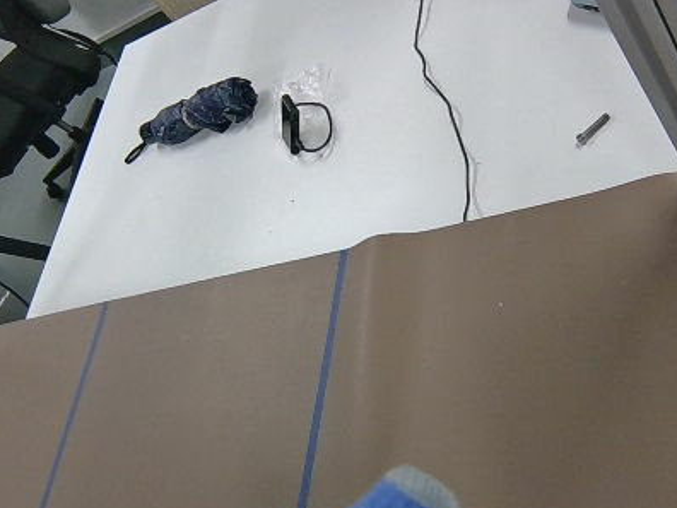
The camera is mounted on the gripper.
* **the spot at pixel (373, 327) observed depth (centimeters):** 76
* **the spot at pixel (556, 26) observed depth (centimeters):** 95
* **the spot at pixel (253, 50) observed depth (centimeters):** 136
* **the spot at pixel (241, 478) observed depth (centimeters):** 78
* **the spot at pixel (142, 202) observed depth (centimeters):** 135
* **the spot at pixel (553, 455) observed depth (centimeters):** 59
